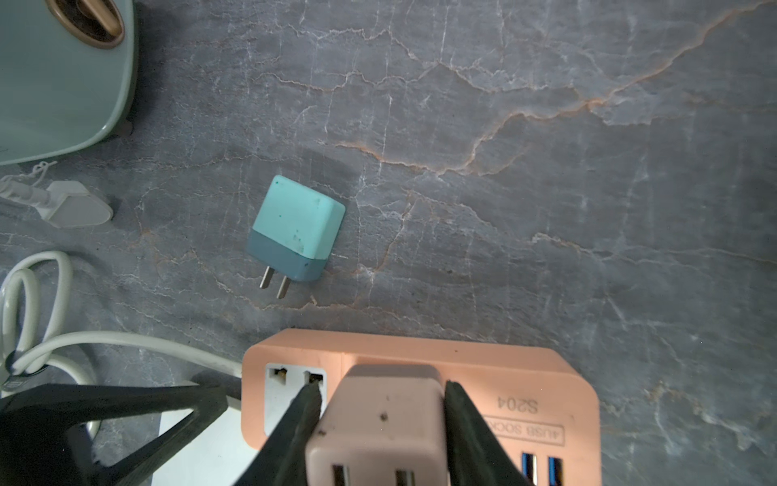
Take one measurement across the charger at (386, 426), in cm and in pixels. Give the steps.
Real size ≈ 3.7 cm
Opposite edges: (318, 426), (445, 426)
Size in the image = 445 - 318 = 127 px
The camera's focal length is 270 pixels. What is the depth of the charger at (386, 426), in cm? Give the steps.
Depth = focal length · real size / size in the image = 270 · 3.7 / 127 = 7.9 cm
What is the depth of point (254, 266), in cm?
18.2
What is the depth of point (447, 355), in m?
0.123
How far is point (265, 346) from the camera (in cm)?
13.9
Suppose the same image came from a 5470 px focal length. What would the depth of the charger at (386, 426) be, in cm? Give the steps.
Depth = focal length · real size / size in the image = 5470 · 3.7 / 127 = 159.4 cm
